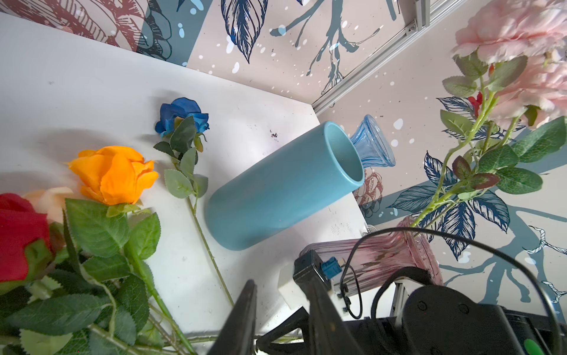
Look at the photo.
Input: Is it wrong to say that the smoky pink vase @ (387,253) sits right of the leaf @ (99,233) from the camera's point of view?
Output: no
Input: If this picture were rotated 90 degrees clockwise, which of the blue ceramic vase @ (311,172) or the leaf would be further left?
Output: the leaf
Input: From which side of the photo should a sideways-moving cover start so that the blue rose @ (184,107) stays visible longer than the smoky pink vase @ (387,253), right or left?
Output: right
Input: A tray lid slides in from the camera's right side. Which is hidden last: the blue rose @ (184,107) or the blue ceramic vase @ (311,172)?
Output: the blue rose
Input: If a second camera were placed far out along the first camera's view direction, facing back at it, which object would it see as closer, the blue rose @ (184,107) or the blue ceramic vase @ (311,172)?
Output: the blue rose
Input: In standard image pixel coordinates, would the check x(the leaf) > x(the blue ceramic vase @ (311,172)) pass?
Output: no
